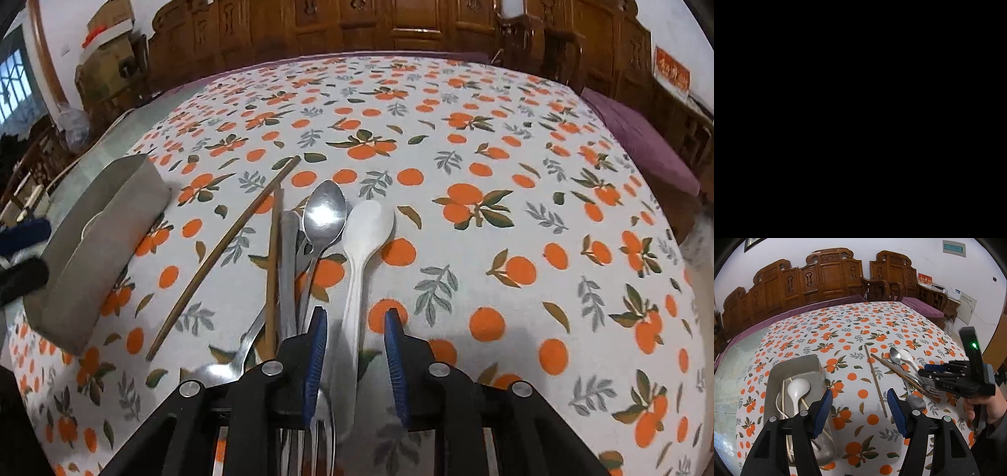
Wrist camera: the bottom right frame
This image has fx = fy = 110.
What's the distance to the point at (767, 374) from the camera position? Maybe 25.0 centimeters.
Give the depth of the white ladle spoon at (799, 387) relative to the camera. I'd say 20.5 centimeters.
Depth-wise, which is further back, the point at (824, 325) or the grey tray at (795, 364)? The point at (824, 325).
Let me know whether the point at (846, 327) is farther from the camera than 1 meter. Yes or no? No.
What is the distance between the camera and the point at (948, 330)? 129.4 centimeters.
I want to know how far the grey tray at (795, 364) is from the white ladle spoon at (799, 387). ~5.6 centimeters
